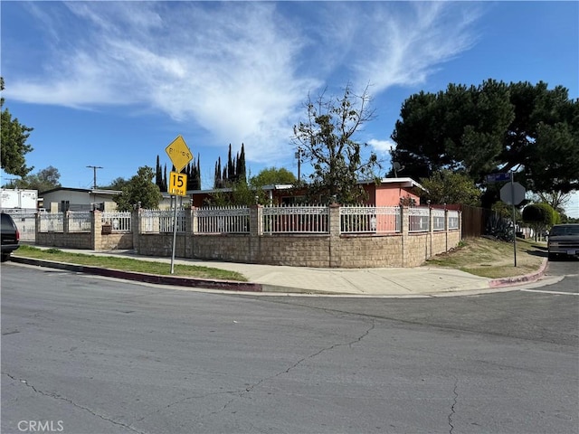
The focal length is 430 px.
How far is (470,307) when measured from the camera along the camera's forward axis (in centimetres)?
924

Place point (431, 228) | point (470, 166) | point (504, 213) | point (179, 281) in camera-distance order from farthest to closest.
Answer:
point (504, 213), point (470, 166), point (431, 228), point (179, 281)

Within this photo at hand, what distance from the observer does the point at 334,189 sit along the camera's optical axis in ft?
61.5

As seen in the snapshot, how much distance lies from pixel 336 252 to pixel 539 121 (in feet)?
92.4

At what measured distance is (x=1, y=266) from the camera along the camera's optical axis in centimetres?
1553

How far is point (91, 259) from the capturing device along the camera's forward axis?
53.0 ft

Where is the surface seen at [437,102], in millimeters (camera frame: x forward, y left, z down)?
(35375, -12089, -9353)

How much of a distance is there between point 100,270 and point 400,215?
10.2m

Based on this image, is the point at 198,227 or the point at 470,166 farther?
the point at 470,166

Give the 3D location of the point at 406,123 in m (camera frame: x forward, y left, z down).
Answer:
(36.47, -9.87, -7.89)

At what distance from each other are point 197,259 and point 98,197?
31954 millimetres

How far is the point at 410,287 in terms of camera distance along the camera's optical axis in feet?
38.2

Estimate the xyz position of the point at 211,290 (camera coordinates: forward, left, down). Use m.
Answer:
(10.93, 1.98, 1.86)

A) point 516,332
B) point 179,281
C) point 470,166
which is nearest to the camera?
point 516,332

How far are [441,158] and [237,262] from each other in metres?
25.8

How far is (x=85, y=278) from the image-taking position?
1270 cm

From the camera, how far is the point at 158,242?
17984 mm

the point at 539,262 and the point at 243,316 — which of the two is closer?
the point at 243,316

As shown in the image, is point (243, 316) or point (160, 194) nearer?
point (243, 316)

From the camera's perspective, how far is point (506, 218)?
119 ft

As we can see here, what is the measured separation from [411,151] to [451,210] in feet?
50.0

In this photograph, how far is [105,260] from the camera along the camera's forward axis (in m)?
15.5

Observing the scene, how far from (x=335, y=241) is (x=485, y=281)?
15.6 ft
